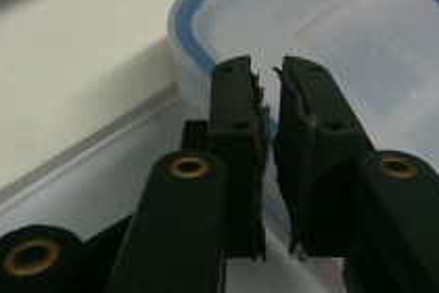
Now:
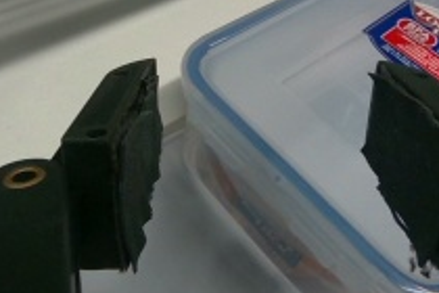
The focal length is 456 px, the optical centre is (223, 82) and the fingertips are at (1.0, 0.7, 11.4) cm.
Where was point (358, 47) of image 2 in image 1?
out of view
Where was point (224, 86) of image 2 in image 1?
[221, 45]
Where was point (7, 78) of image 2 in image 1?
out of view
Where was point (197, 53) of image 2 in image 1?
[188, 5]
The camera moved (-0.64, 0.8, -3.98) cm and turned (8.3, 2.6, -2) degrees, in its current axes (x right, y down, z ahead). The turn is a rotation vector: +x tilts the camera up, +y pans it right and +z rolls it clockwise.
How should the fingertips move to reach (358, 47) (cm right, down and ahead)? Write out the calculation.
Match in image 1: out of view, so can't triangulate
Depth by eye ≈ 18.8 cm
Right of the camera = (x - centre x) · depth / focal length = (358 - 223) · 18.8 / 456 = 5.6 cm
Down from the camera = (y - centre y) · depth / focal length = (47 - 82) · 18.8 / 456 = -1.4 cm
From the fingertips = (right, down, depth) - fingertips = (5.6, -1.4, 18.8) - (1.0, 0.7, 11.4) = (4.6, -2.1, 7.4) cm
Is that point where the fingertips would close? no
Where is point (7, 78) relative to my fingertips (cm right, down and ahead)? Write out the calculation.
Match in image 1: out of view, so can't triangulate
Depth by eye ≈ 21.8 cm
Right of the camera = (x - centre x) · depth / focal length = (7 - 223) · 21.8 / 456 = -10.3 cm
Down from the camera = (y - centre y) · depth / focal length = (78 - 82) · 21.8 / 456 = -0.2 cm
From the fingertips = (right, down, depth) - fingertips = (-10.3, -0.2, 21.8) - (1.0, 0.7, 11.4) = (-11.3, -0.9, 10.4) cm
Is that point where the fingertips would close? no
